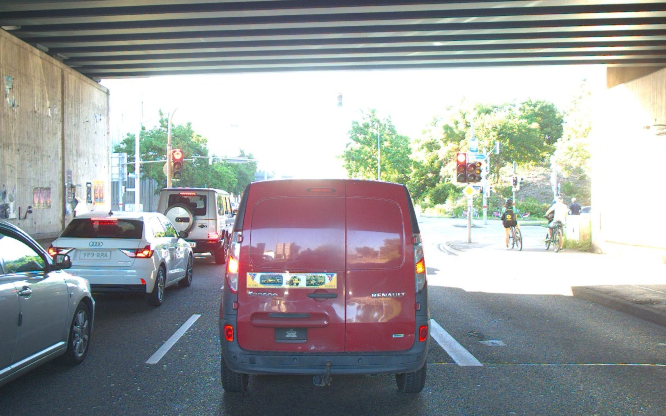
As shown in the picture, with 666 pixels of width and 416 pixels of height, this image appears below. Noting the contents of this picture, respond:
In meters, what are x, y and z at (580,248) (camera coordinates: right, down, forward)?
(7.78, 1.23, 20.51)

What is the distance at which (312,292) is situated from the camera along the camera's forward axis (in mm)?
5028

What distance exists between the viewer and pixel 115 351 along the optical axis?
6.85 m

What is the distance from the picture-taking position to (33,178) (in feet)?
47.5

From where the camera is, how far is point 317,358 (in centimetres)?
499

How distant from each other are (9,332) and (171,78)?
15.9 metres

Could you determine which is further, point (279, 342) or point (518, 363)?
point (518, 363)

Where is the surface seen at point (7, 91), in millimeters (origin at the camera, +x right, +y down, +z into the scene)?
(-6660, -2277, 13289)

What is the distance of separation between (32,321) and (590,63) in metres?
16.7

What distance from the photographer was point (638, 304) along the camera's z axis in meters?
9.99

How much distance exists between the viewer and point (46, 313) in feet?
17.8

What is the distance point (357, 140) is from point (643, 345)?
67.1 metres

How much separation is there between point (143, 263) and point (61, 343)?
3.40 meters

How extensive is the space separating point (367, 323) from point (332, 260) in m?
0.55

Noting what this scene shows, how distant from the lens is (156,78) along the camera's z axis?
1969 centimetres

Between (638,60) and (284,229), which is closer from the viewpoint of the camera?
(284,229)

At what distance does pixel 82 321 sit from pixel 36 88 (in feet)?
32.5

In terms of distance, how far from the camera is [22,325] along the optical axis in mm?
4770

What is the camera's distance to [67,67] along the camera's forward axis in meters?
16.6

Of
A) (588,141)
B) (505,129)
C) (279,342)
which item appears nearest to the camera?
(279,342)

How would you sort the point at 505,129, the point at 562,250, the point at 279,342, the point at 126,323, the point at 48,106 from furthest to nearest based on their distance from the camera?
the point at 505,129 → the point at 562,250 → the point at 48,106 → the point at 126,323 → the point at 279,342

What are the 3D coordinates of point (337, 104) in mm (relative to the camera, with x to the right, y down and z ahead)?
(170, -3974, 26191)
